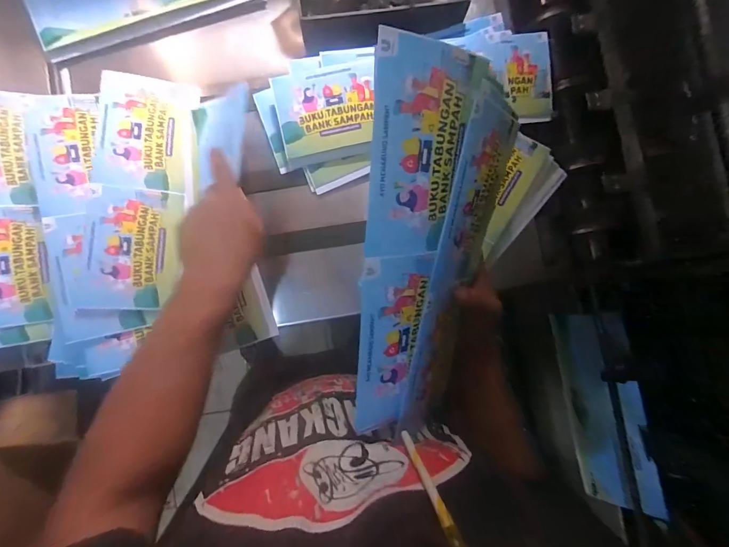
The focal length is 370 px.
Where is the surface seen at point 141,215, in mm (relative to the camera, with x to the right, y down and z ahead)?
(-286, -74, 473)

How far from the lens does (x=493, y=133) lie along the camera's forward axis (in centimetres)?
30.6

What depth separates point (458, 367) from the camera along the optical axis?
1.362 ft

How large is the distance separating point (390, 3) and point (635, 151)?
0.372 m

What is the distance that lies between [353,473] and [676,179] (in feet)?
1.455

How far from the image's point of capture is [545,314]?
674 mm

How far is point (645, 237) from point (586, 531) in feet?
1.708

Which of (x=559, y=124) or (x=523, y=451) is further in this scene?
(x=559, y=124)

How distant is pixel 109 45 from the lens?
51.7 cm

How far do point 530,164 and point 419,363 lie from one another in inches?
13.19

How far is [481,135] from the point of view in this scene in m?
0.287

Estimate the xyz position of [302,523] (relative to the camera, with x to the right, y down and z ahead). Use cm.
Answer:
(-3.9, 15.8, 23.3)

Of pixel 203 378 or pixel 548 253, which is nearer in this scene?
pixel 203 378

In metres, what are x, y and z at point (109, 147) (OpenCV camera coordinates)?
(-0.327, -0.161, 0.473)

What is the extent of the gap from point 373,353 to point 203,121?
15.53 inches

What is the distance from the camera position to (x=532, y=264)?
677 mm

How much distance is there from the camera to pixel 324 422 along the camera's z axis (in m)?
0.349

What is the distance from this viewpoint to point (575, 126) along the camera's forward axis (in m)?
0.531

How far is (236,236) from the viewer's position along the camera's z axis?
1.227 feet

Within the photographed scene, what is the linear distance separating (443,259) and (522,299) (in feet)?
1.580

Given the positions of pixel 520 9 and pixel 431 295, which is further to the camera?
pixel 520 9

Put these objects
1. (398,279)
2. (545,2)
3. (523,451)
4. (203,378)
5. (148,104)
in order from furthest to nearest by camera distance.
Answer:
(545,2), (148,104), (523,451), (203,378), (398,279)

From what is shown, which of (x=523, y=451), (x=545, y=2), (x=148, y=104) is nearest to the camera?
(x=523, y=451)
